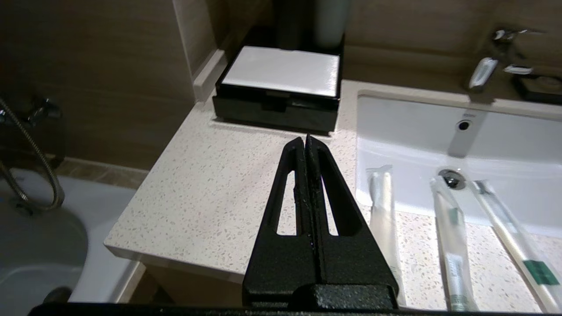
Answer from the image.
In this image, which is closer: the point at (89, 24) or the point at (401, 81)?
point at (89, 24)

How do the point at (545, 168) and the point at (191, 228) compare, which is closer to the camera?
point at (191, 228)

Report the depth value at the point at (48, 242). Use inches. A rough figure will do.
26

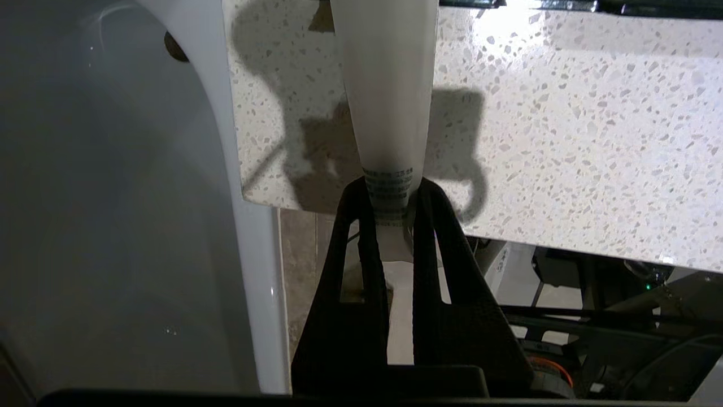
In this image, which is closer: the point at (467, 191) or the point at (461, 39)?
point at (461, 39)

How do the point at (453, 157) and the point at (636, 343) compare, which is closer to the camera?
point at (453, 157)

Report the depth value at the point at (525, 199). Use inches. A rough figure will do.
9

